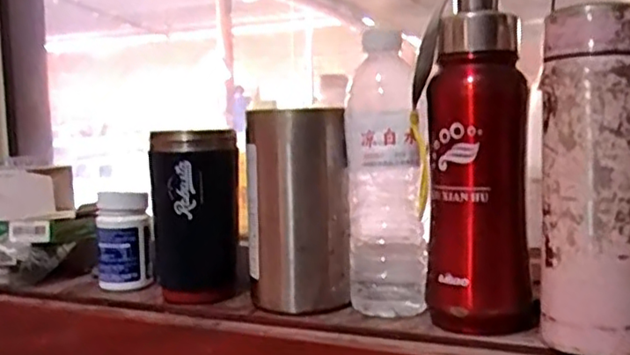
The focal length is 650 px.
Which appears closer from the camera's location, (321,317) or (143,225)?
(321,317)

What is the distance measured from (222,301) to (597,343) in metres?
0.287

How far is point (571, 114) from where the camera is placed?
0.396m

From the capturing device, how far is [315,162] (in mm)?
503

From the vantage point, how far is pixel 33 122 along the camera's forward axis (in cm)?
79.7

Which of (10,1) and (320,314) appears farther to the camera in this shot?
(10,1)

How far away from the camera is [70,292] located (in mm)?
582

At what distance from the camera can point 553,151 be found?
411 millimetres

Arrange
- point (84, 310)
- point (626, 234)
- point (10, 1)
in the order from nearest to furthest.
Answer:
point (626, 234), point (84, 310), point (10, 1)

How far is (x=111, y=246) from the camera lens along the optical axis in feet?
1.870

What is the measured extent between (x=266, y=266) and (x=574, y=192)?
235 millimetres

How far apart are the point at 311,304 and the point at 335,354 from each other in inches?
2.19

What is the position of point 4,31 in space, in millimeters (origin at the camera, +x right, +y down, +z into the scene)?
(-334, -157, 695)

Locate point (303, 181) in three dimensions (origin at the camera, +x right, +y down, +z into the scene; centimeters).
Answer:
(-0.9, 0.3, 50.8)

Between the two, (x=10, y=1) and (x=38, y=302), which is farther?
(x=10, y=1)

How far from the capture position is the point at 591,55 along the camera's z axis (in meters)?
0.391

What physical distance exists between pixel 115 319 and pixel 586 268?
356 millimetres

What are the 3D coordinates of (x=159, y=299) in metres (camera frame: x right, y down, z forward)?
(-0.134, 0.106, 0.560)

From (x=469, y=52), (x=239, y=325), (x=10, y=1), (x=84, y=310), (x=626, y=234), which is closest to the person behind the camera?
(x=626, y=234)

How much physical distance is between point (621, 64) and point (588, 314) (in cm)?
15.1

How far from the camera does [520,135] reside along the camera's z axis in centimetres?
44.6

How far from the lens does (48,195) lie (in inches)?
24.34

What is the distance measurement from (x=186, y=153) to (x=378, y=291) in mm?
190
